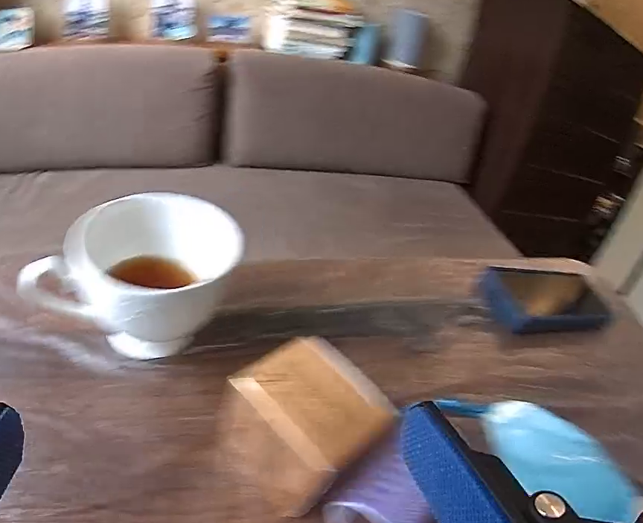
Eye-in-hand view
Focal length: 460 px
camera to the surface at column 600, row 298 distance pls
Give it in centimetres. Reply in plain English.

Roughly 45.8 centimeters.

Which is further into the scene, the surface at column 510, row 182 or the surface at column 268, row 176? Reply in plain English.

The surface at column 510, row 182 is further.

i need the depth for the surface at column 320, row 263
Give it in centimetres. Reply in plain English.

Its depth is about 36.1 centimeters.

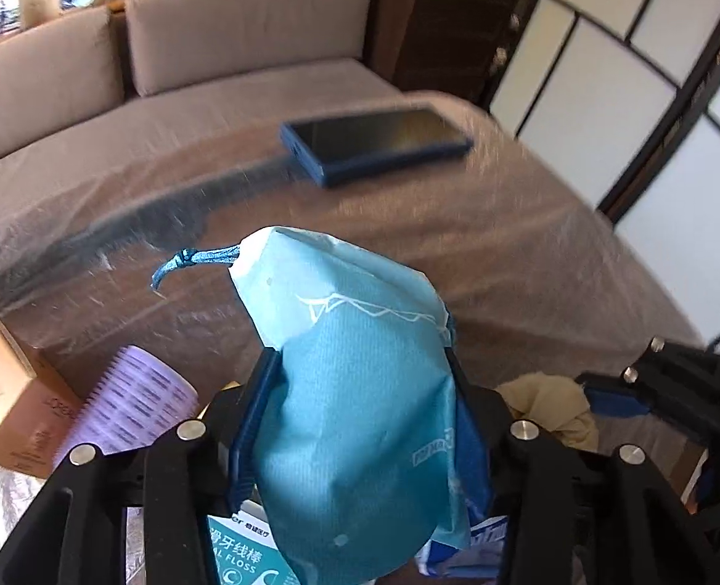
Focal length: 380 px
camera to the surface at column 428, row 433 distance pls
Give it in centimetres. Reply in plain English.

Roughly 9.2 centimeters.

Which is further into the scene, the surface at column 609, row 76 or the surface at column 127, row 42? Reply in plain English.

The surface at column 127, row 42 is further.

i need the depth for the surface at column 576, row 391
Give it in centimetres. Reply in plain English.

Its depth is about 13.3 centimeters.

